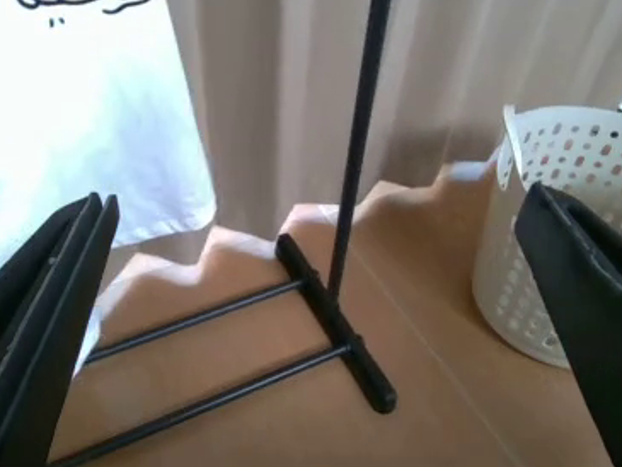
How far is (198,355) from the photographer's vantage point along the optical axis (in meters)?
0.984

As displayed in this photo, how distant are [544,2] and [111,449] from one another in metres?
1.104

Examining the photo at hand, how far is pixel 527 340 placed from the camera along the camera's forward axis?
3.282ft

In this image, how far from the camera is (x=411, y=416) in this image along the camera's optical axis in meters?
0.942

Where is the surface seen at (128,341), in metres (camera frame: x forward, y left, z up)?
(0.975, 0.324, -0.191)

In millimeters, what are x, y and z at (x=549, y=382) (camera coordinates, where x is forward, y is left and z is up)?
(1008, -413, -260)

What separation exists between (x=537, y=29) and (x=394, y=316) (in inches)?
24.94

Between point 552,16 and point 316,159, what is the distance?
1.792ft

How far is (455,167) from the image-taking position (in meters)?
1.385

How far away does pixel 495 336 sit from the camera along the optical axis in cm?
106.7

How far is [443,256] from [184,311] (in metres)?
0.546

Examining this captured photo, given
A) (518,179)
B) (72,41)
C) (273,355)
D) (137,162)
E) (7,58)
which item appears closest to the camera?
(7,58)

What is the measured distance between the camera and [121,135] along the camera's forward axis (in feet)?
1.947

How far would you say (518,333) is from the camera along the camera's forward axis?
100.1 centimetres

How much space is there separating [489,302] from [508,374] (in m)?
0.128

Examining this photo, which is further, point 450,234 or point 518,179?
point 450,234

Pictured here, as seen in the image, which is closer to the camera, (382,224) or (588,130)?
(588,130)

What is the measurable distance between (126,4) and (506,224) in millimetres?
647

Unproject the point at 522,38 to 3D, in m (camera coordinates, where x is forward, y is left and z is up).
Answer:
(1.137, -0.415, 0.387)

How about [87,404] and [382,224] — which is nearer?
[87,404]

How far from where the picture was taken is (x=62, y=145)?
0.544 metres

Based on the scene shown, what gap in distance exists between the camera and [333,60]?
3.219ft

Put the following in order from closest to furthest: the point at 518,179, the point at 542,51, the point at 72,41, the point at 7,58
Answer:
1. the point at 7,58
2. the point at 72,41
3. the point at 518,179
4. the point at 542,51
